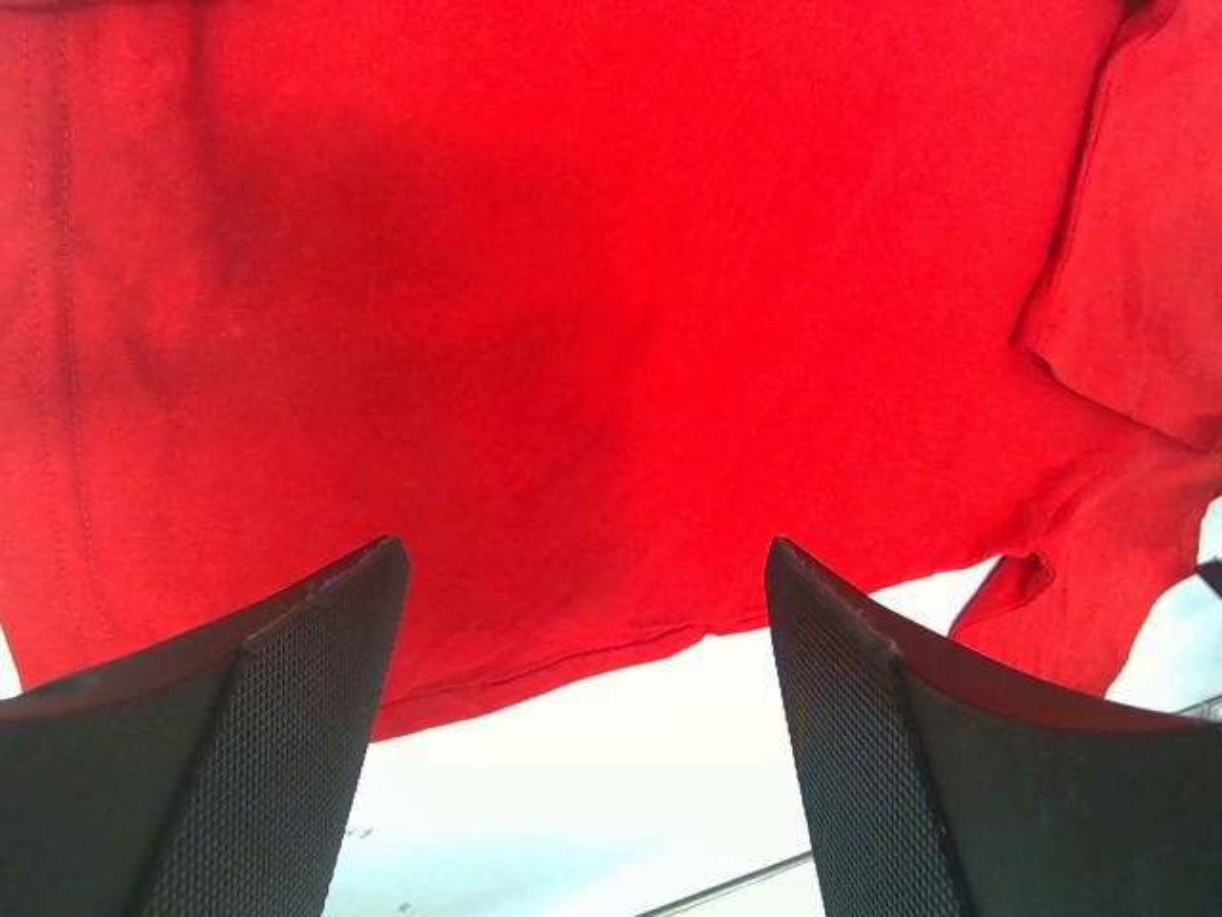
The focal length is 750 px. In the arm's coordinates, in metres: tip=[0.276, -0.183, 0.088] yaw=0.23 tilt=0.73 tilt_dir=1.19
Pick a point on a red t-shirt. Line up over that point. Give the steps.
Red t-shirt: pixel (592, 297)
Going straight down, the gripper lands at: (466, 450)
Error right in the picture ≈ 0.040 m
Error up in the picture ≈ 0.042 m
Picture right, in the arm's axes = (cos(yaw), sin(yaw)) = (cos(0.23), sin(0.23)) = (0.974, 0.228)
Picture up, in the arm's axes = (-sin(yaw), cos(yaw)) = (-0.228, 0.974)
Move = error right * picture right + error up * picture up = 0.040 * (0.974, 0.228) + 0.042 * (-0.228, 0.974) = (0.029, 0.050) m
New position = tip + move = (0.276, -0.183) + (0.029, 0.050) = (0.305, -0.133) m
Distance to move = sqrt(0.029^2 + 0.050^2) = 0.058 m
Lined up already (within 0.02 m)? 0.058 >= 0.02, so no
